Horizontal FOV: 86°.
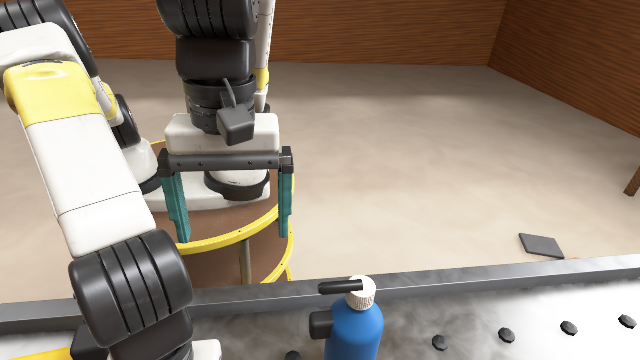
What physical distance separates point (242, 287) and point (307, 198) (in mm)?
1838

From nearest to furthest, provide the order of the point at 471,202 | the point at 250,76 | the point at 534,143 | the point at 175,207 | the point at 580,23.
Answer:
the point at 250,76 < the point at 175,207 < the point at 471,202 < the point at 534,143 < the point at 580,23

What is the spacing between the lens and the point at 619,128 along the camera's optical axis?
401.1 centimetres

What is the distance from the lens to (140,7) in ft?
16.55

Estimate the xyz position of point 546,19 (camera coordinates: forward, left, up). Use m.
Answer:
(4.983, -3.265, 2.314)

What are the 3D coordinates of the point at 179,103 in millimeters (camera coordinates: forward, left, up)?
(3916, 1592, 867)

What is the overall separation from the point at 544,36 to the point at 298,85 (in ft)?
12.01

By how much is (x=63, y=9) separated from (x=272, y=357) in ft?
1.86

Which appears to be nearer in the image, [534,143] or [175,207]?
[175,207]

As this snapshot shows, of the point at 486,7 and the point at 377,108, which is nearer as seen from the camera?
the point at 377,108

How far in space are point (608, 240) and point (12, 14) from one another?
2986 mm

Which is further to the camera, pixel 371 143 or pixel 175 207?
pixel 371 143

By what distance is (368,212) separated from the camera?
2.38 m

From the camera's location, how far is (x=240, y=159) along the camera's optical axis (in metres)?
0.36

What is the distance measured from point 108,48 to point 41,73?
6066mm

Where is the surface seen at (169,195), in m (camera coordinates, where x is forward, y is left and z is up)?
(0.382, 0.166, -0.017)

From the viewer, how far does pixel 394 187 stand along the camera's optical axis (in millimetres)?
2675

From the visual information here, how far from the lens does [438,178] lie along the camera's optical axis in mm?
2827

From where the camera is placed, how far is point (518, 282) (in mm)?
719

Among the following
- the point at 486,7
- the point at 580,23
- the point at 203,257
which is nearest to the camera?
the point at 203,257

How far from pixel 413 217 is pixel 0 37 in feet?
7.43

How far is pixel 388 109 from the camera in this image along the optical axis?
4130 mm

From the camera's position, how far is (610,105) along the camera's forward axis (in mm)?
4106
